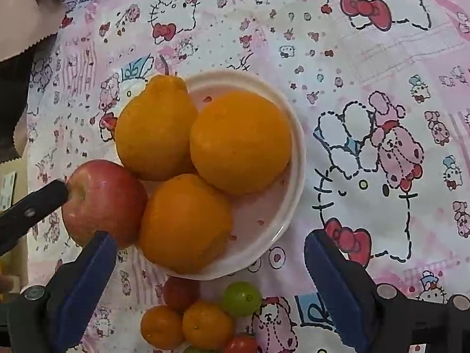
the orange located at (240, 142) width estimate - 8 centimeters.
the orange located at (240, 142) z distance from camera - 20 centimeters.
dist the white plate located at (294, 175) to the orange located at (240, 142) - 5 centimeters.
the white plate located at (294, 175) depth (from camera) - 22 centimeters.
